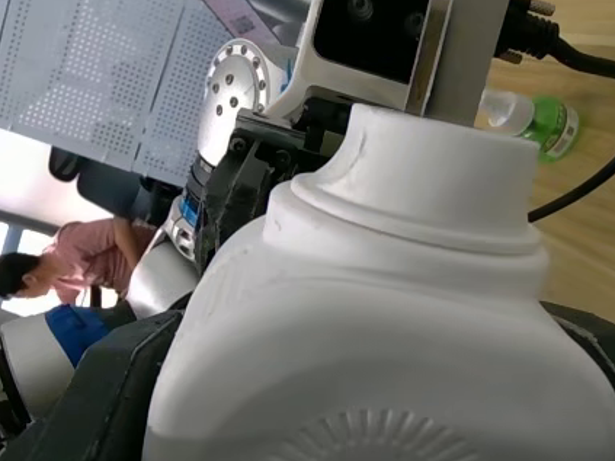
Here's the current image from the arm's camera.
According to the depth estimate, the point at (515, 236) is 6.9 cm from the camera.
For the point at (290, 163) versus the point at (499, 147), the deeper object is the point at (290, 163).
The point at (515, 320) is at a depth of 6.4 cm.
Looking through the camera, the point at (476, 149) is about 6.5 cm away.
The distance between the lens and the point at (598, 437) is 6.3 cm.
